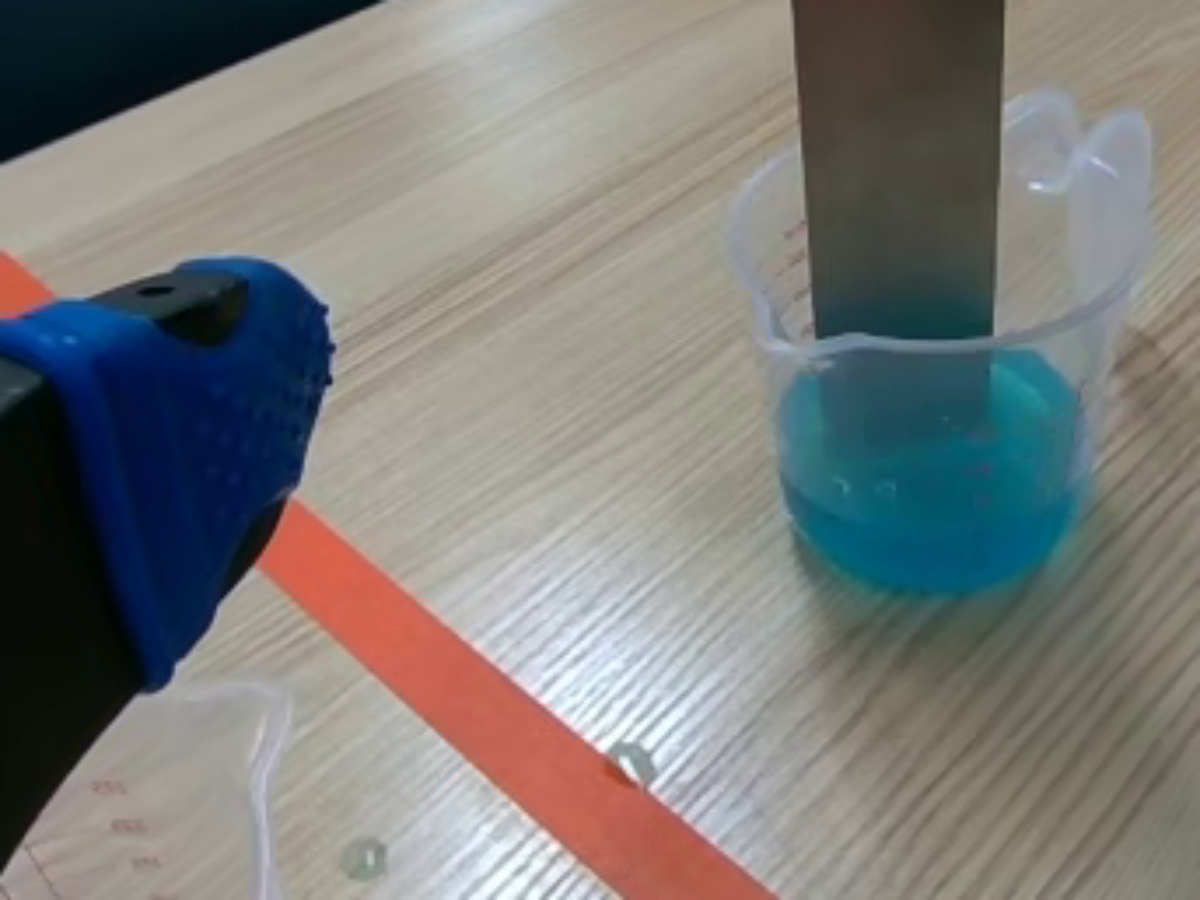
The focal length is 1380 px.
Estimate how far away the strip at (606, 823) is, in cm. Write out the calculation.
Real size: about 1.7 cm
Opposite edges: (580, 856), (635, 789)
Size in pixels = sqrt((635 - 580)^2 + (856 - 789)^2) = 87 px
Distance from the camera = focal length * real size / size in pixels = 1380 * 1.7 / 87 = 27.0 cm
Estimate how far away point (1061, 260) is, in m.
0.344
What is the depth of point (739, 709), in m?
0.306
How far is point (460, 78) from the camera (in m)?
0.570
